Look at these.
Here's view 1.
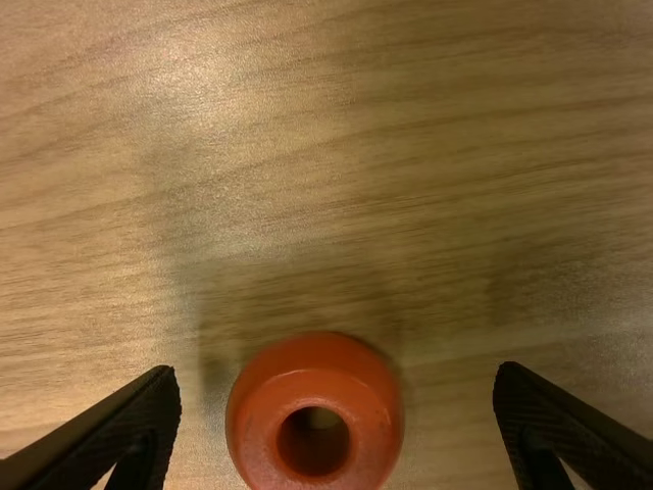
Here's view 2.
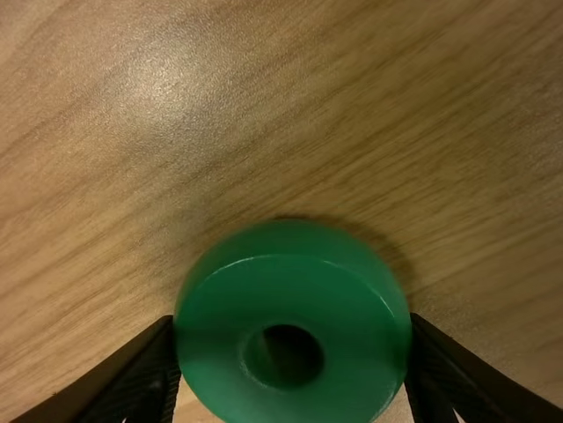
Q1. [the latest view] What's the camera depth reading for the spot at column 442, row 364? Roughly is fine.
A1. It's 7 cm away.

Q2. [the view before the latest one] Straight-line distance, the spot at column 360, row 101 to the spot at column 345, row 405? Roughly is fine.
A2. Approximately 7 cm.

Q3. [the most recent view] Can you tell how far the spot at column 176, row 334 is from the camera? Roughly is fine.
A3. It's roughly 8 cm from the lens.

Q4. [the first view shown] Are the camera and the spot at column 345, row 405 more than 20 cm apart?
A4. Nope

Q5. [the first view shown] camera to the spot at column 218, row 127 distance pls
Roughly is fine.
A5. 10 cm.

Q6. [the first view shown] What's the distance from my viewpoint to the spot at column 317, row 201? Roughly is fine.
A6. Its depth is about 10 cm.

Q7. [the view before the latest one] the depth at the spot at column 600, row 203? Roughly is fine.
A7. About 10 cm.

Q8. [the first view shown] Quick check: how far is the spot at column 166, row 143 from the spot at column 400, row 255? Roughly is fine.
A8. About 6 cm, straight-line.

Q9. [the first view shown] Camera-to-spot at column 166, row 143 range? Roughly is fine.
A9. The depth is 10 cm.

